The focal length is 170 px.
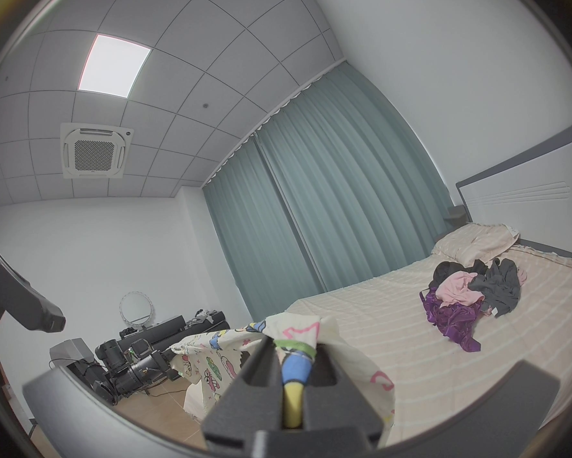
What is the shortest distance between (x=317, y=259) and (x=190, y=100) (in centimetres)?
243.9

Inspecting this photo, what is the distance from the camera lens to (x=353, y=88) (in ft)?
5.304

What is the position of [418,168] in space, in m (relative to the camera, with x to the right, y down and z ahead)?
(1.369, -0.634, 1.394)

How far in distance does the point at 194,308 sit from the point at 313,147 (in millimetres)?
3041

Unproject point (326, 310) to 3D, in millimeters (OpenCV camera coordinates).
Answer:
(319, 640, 1207)

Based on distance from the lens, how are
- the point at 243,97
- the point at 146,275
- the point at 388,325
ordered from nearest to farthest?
the point at 388,325
the point at 243,97
the point at 146,275

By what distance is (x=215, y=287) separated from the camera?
8.271 feet

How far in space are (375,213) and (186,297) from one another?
3.025 m

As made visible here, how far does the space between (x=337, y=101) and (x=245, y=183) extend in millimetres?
1744

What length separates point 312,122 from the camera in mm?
1942

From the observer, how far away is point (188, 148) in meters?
2.150

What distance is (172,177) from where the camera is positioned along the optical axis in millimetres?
2518

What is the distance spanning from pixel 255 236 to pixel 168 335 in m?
1.874

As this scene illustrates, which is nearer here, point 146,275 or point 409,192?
point 409,192

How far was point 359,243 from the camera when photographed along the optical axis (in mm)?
1768

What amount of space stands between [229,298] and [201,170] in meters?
2.308

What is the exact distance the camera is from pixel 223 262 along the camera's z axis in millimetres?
2835

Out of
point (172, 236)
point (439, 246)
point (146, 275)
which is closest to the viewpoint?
point (439, 246)

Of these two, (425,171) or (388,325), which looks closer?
(388,325)

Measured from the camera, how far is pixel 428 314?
1.723 ft

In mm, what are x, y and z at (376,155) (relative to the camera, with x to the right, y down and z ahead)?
(982, -808, 1603)

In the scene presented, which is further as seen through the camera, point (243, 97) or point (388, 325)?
point (243, 97)

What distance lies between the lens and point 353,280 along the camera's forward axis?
1813 mm
